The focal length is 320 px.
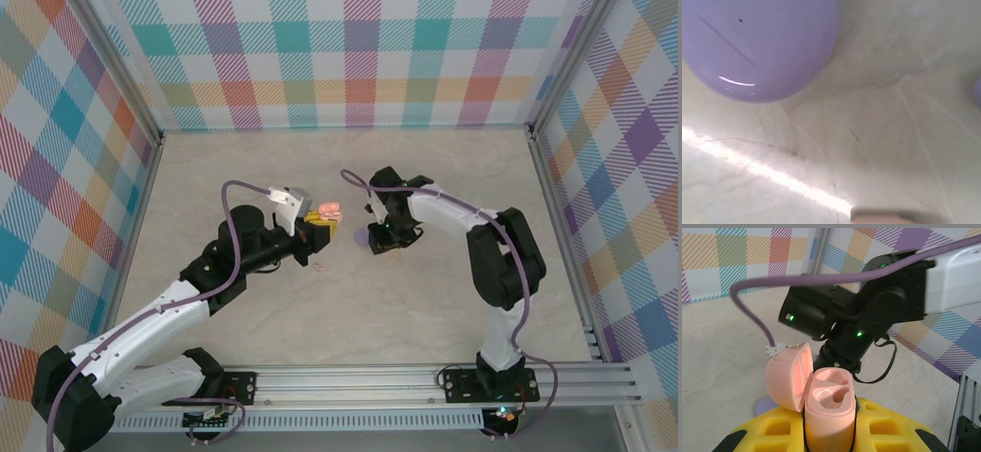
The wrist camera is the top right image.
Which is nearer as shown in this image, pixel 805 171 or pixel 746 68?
pixel 746 68

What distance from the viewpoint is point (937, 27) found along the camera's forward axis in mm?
101

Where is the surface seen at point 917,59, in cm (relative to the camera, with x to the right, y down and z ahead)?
(2.6, -1.6, 10.4)

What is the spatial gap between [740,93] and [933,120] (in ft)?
0.21

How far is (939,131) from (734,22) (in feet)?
0.24

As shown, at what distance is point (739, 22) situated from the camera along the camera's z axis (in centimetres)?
8.6

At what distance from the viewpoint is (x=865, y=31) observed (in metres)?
0.10

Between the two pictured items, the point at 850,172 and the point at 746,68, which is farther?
the point at 850,172

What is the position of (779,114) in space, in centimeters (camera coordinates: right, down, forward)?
(-1.9, 0.1, 11.3)

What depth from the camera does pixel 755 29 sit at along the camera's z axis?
0.09 meters

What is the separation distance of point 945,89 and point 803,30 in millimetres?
50

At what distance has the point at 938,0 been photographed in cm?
9.9

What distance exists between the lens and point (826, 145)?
115mm

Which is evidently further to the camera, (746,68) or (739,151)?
(739,151)

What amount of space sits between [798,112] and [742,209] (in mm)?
49

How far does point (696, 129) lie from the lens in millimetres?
118

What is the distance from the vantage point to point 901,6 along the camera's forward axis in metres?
0.10

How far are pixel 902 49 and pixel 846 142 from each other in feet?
0.12

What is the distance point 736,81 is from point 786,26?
0.84 inches

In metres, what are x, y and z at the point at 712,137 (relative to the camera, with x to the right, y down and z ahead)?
(-0.046, 0.010, 0.118)

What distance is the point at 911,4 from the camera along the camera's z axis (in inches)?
3.94
